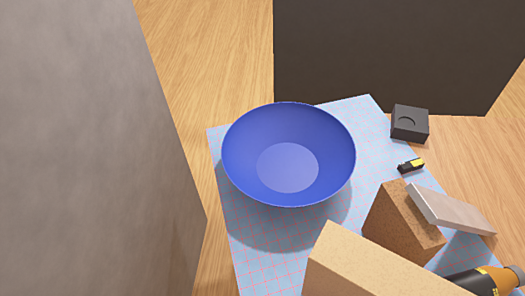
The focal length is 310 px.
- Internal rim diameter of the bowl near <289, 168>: 0.26 meters
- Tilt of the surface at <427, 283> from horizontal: 0°
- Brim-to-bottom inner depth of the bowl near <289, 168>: 0.06 meters
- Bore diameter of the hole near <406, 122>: 0.04 meters
